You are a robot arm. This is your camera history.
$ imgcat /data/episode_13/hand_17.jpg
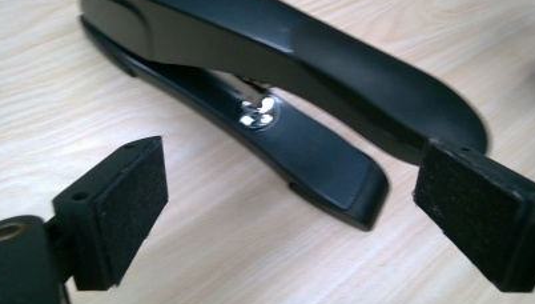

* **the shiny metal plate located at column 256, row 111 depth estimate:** 19.4 cm
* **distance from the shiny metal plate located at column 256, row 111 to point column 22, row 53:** 16.0 cm
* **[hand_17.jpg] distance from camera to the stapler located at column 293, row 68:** 12.1 cm
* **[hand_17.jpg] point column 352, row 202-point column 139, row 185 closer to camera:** point column 139, row 185
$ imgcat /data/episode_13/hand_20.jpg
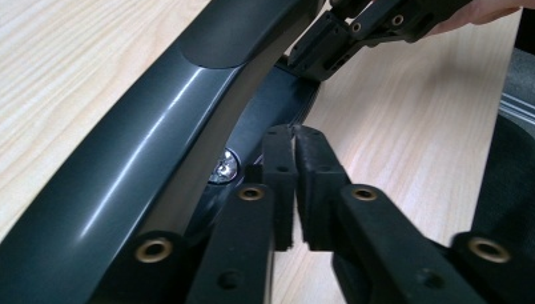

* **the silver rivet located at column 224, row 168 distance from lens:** 16.2 cm
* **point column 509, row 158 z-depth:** 21.2 cm
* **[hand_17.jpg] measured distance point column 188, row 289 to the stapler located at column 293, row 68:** 13.1 cm
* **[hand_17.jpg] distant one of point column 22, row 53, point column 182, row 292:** point column 22, row 53
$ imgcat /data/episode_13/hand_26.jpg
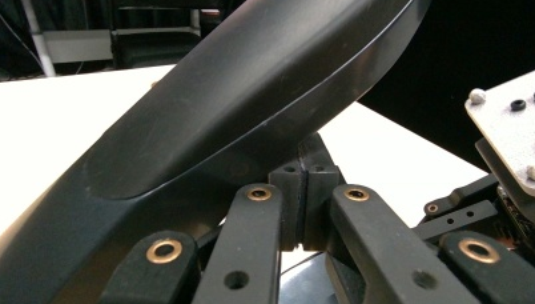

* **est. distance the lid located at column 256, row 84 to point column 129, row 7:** 116.3 cm
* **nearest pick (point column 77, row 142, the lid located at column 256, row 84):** the lid located at column 256, row 84
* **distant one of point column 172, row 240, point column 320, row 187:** point column 320, row 187
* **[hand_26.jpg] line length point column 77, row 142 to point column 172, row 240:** 30.3 cm
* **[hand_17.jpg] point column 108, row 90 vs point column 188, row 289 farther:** point column 108, row 90
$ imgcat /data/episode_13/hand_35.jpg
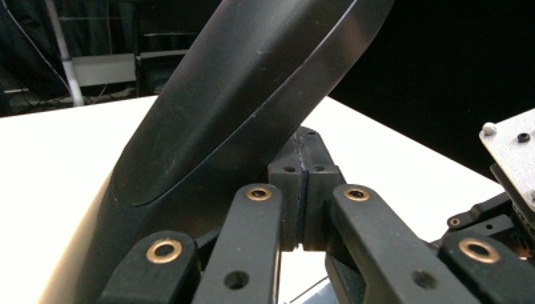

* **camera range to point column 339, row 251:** 7.6 cm
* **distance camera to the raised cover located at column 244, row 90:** 7.8 cm
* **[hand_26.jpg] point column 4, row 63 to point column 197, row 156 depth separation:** 150.4 cm
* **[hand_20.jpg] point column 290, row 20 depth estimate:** 11.4 cm
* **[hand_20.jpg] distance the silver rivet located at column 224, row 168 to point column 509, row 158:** 21.1 cm
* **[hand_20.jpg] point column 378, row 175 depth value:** 18.3 cm
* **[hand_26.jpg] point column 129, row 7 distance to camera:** 101.4 cm
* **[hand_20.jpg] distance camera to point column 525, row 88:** 99.0 cm
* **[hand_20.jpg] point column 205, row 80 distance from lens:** 9.8 cm
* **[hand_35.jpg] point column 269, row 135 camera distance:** 8.3 cm
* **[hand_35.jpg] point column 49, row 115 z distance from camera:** 42.7 cm
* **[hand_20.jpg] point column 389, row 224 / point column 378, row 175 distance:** 12.8 cm
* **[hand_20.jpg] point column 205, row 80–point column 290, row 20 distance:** 4.4 cm
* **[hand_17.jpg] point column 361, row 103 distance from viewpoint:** 11.6 cm
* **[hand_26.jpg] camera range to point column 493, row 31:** 79.9 cm
